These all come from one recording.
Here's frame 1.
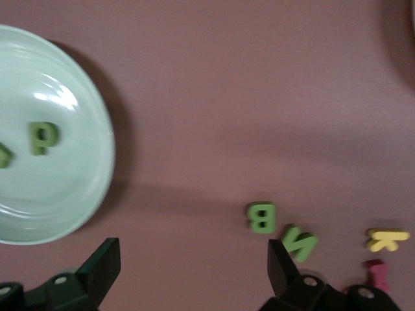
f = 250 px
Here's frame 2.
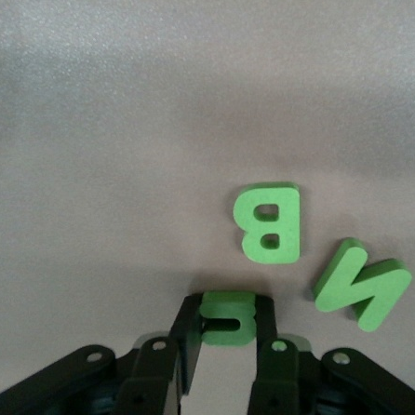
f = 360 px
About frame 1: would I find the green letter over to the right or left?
left
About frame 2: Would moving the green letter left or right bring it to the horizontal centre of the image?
left
